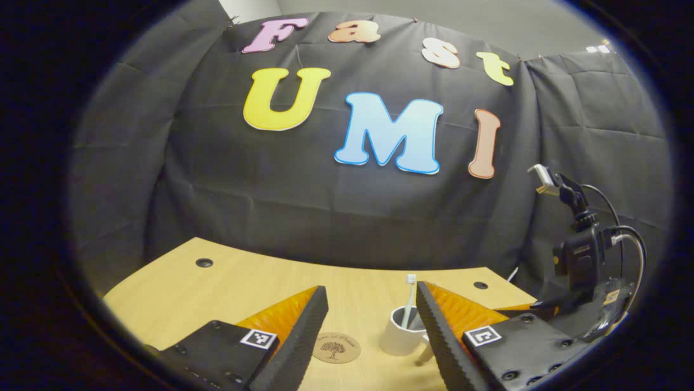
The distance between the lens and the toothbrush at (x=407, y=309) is 319 mm.
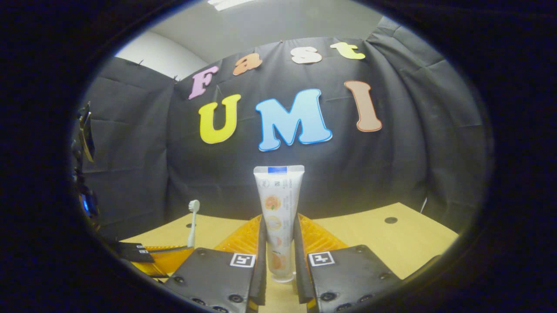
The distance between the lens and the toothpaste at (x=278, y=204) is 109 mm.
